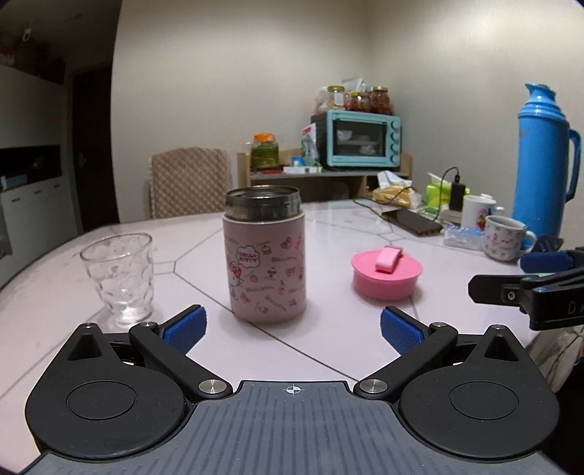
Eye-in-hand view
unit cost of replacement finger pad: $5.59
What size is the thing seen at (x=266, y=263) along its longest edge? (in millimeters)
147 mm.
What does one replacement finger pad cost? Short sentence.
One replacement finger pad costs $5.59.
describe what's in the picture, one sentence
An open black gripper with blue pads faces a white table holding a clear glass, a pink container with a dark top and a low round pink item, with mugs, a blue jug and a teal microwave or toaster oven further back.
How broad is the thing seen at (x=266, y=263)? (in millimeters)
78 mm.
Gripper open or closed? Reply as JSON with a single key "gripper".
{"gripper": "open"}
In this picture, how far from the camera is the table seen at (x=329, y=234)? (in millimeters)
547 mm.
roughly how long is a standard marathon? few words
About 42.2 km
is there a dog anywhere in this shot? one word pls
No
